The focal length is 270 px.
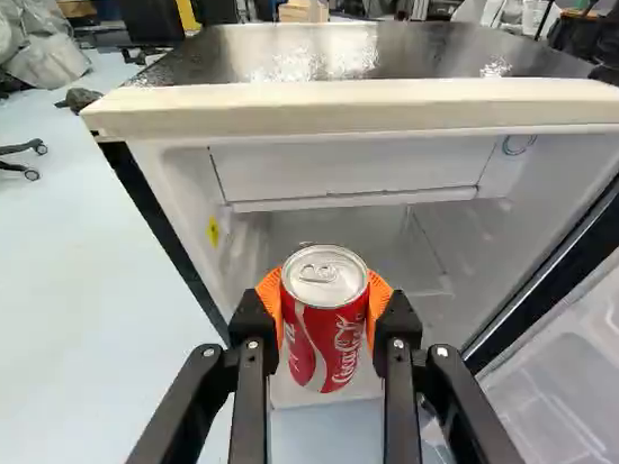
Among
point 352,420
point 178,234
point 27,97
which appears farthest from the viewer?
point 27,97

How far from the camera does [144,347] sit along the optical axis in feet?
2.914

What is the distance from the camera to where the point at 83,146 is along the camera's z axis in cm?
196.5

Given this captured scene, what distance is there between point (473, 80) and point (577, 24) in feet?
9.334

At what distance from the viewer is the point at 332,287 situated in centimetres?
17.8

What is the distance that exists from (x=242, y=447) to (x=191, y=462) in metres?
0.031

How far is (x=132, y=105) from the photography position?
202mm

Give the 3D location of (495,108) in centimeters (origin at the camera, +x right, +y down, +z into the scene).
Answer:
(13.9, -9.3, 19.2)

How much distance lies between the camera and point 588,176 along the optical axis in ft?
0.789

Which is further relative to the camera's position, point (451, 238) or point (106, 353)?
point (106, 353)

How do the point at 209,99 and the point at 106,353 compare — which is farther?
the point at 106,353

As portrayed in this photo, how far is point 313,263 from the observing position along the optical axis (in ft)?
0.645

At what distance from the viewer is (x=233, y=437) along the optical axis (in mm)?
89

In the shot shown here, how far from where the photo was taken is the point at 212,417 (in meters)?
0.120

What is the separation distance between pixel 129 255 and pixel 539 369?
136.8 centimetres

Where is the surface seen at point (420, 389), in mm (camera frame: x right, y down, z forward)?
(48, 68, 111)

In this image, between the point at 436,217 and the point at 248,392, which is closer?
the point at 248,392

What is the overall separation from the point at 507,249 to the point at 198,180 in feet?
1.373

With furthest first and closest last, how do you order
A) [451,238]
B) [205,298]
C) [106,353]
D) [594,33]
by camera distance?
1. [594,33]
2. [106,353]
3. [451,238]
4. [205,298]

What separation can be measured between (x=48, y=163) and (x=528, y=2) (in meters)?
3.381

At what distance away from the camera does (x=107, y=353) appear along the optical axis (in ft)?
2.883

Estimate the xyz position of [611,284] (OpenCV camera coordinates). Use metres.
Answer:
(0.268, 0.047, 0.213)

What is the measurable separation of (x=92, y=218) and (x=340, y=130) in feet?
5.266
